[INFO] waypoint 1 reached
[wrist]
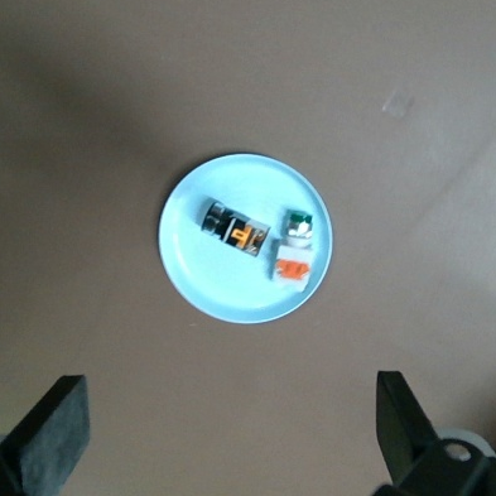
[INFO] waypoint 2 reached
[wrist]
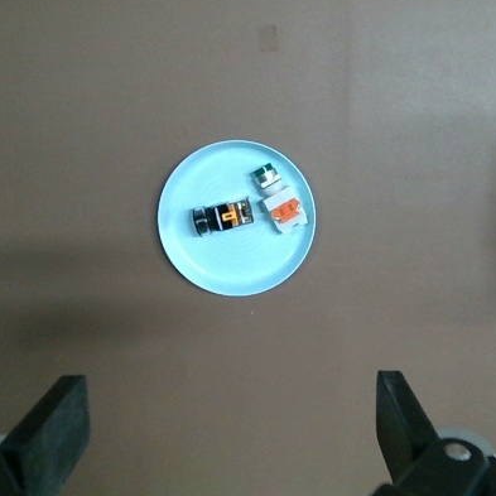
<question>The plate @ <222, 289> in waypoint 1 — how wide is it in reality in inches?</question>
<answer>7.3 in</answer>
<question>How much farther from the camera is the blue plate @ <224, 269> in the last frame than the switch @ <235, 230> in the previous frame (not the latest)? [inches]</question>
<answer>3.5 in</answer>
